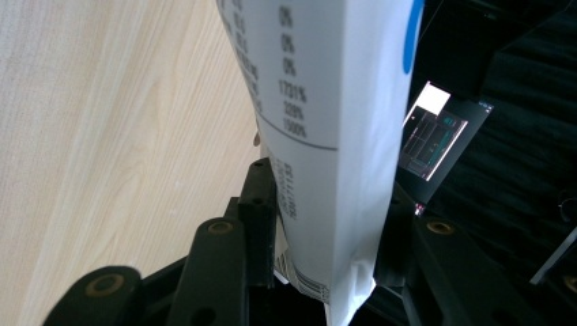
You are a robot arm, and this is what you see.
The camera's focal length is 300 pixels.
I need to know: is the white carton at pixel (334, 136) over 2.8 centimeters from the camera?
Yes.
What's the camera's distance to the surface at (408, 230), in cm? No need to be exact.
8 centimeters, roughly.
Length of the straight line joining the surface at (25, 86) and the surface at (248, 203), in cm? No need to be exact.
~16 centimeters
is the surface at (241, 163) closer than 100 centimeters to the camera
Yes.
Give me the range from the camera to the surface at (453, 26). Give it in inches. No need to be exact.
That's 49 inches.
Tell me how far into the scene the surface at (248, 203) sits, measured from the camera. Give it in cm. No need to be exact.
Close to 8 centimeters.
